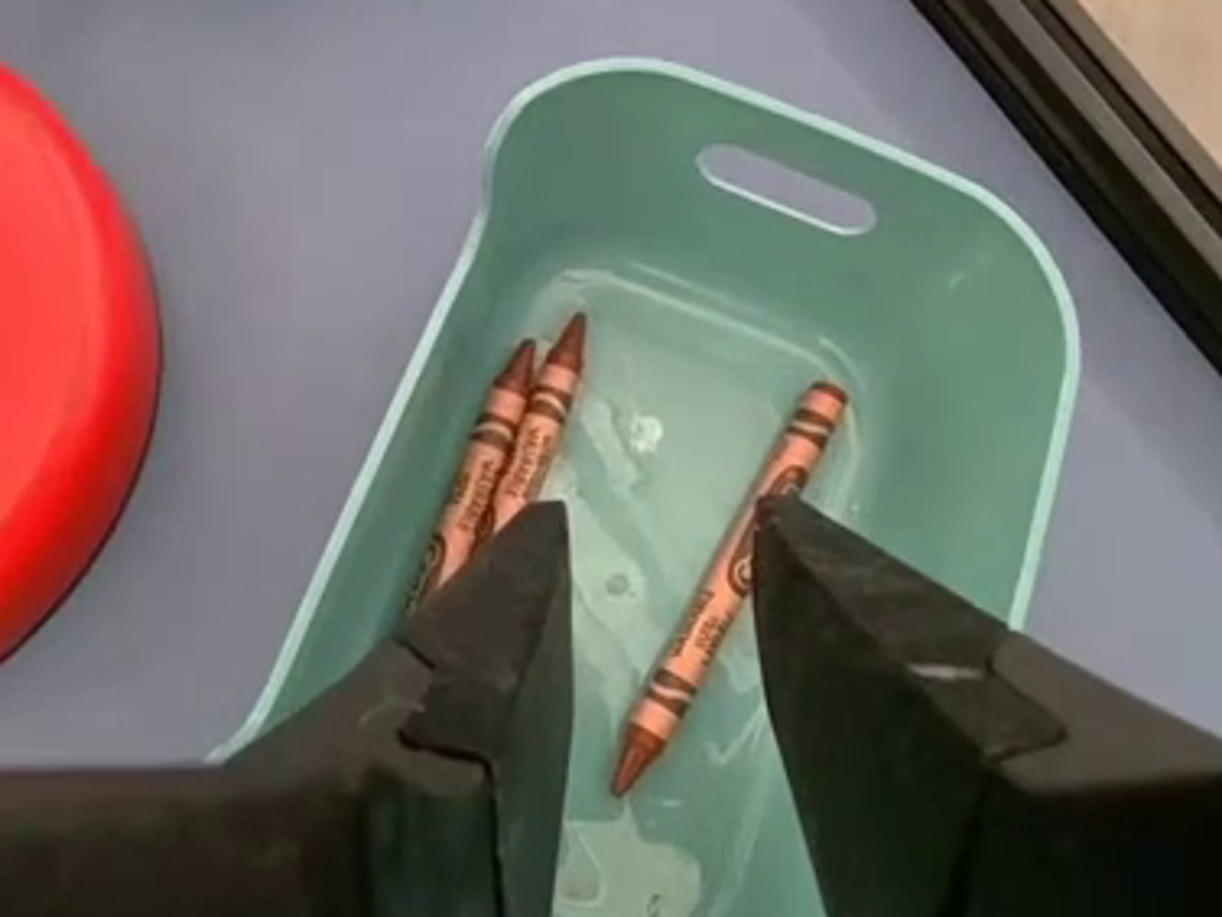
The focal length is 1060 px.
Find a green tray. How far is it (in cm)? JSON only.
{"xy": [742, 300], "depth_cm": 22.5}
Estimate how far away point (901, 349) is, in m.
0.212
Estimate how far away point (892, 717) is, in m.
0.070
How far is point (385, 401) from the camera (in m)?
0.221
